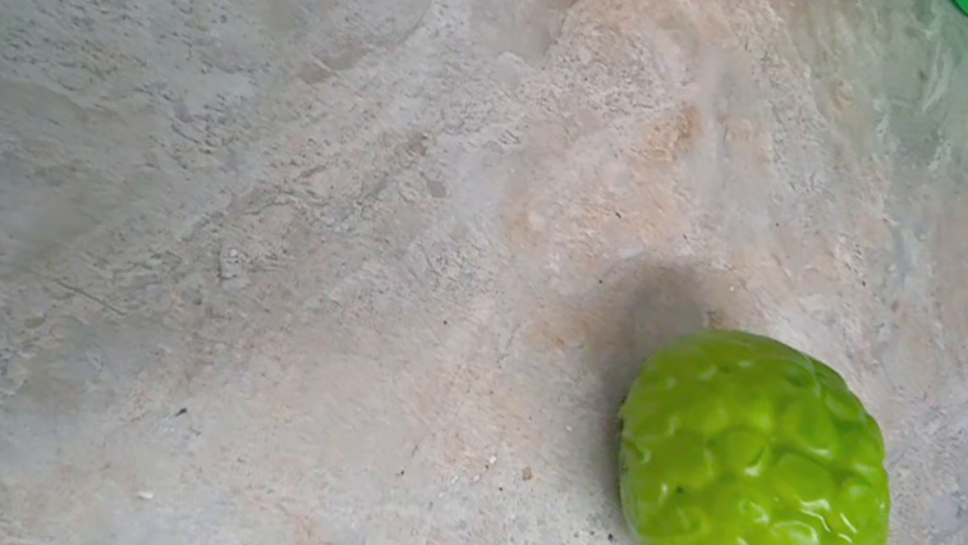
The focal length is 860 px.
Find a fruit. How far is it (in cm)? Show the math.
Position in the image: (749, 444)
Opposite edges: (620, 475), (885, 475)
Span in pixels = 885 − 620 = 265 px
True span ≈ 6.6 cm
Depth = focal length × true span / span in pixels = 860 × 6.6 / 265 = 21.4 cm
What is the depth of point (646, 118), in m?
0.277
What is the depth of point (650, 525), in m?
0.229
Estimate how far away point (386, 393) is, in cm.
22.6
